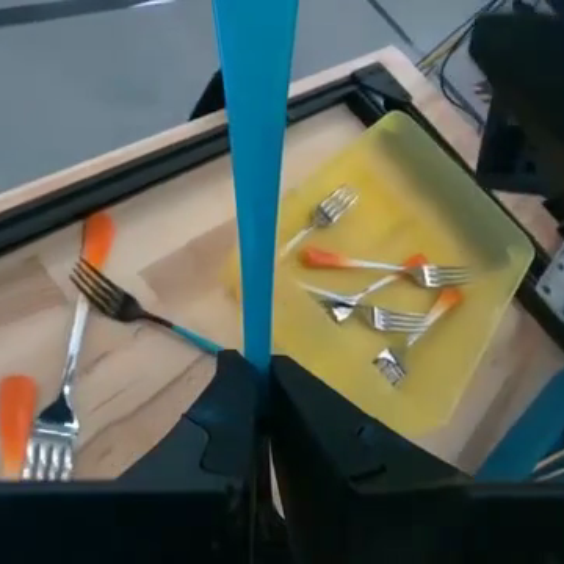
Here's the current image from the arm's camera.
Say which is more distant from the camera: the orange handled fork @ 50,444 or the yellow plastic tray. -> yellow plastic tray
